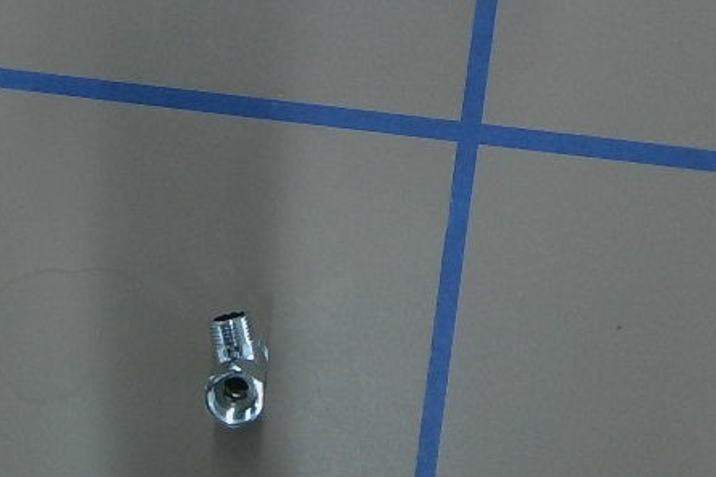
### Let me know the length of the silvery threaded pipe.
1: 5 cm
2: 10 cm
1

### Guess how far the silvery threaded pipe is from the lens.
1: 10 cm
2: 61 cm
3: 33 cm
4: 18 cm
3

